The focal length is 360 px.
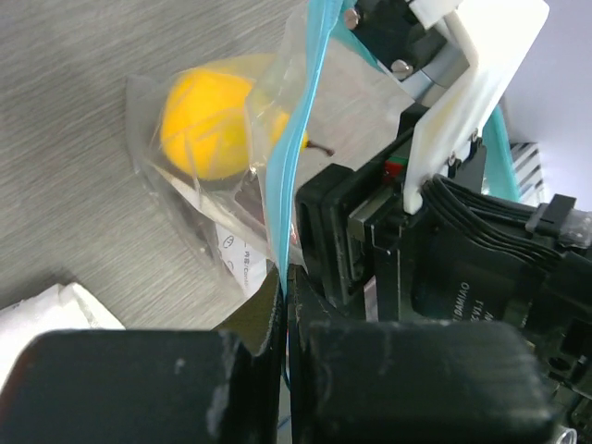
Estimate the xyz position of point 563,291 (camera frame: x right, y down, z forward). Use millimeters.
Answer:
(82, 21, 110)

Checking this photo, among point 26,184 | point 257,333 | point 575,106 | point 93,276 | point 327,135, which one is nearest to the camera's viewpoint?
point 257,333

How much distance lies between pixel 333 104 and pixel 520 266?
299 mm

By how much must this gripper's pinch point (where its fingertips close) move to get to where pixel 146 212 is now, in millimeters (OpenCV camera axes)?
(-123, -28, 156)

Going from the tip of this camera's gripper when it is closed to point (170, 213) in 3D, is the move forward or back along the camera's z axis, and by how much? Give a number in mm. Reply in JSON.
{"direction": "forward", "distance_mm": 166}

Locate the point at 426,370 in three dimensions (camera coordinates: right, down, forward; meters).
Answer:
(0.011, 0.013, 0.032)

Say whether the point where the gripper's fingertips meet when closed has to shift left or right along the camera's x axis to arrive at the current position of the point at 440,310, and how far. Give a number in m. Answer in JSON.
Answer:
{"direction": "right", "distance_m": 0.058}

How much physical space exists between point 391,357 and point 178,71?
12.43 inches

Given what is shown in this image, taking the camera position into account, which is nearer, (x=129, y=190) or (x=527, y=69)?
(x=129, y=190)

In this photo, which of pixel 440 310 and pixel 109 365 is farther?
pixel 440 310

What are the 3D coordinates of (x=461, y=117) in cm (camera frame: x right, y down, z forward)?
(6.3, -4.1, 13.8)

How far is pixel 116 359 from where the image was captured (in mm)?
32

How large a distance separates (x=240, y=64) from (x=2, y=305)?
0.860 ft

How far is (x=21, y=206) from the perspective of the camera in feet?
0.854

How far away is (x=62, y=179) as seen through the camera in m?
0.270

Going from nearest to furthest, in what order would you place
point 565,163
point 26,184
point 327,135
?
point 26,184, point 327,135, point 565,163

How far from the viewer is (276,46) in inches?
13.28

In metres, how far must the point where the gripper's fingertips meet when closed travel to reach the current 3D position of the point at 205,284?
0.216

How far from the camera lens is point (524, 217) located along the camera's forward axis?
0.130 metres

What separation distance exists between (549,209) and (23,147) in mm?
314

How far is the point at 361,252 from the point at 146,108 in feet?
0.762

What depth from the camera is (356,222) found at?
0.415 feet

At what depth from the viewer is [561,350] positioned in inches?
4.41

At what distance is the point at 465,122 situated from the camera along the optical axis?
140 mm

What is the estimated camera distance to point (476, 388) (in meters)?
0.031

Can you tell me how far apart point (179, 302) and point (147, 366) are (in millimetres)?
324

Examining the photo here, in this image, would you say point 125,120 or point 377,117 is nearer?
point 125,120
